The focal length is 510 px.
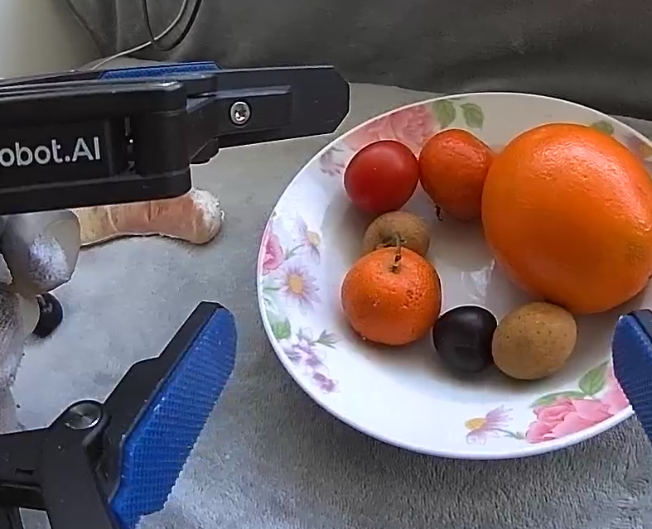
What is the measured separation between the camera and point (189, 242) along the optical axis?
269 mm

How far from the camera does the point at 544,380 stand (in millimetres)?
162

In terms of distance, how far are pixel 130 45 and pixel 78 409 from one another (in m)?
0.469

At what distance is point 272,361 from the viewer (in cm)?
21.1

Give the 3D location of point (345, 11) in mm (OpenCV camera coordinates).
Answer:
(9, -167, 311)

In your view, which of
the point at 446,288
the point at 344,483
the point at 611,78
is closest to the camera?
the point at 344,483

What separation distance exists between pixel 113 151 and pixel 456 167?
0.149 metres

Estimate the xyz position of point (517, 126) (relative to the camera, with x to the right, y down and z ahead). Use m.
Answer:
(0.093, -0.067, 0.230)

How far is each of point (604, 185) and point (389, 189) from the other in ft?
0.296

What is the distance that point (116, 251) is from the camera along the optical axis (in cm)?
28.1

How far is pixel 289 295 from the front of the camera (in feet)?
0.649

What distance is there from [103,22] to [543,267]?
0.484 m

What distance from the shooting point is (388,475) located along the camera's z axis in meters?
0.169

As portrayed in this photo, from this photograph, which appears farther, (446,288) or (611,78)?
(611,78)

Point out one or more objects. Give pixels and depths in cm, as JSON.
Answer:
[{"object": "red tomato", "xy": [382, 176], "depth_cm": 20.8}, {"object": "dark plum", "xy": [465, 339], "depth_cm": 17.3}, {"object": "floral plate", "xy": [335, 396], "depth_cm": 16.4}, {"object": "peeled mandarin", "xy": [152, 218], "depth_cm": 27.7}]

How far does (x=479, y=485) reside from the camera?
0.157 metres

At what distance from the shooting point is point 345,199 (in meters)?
0.232

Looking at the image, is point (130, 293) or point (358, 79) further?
point (358, 79)
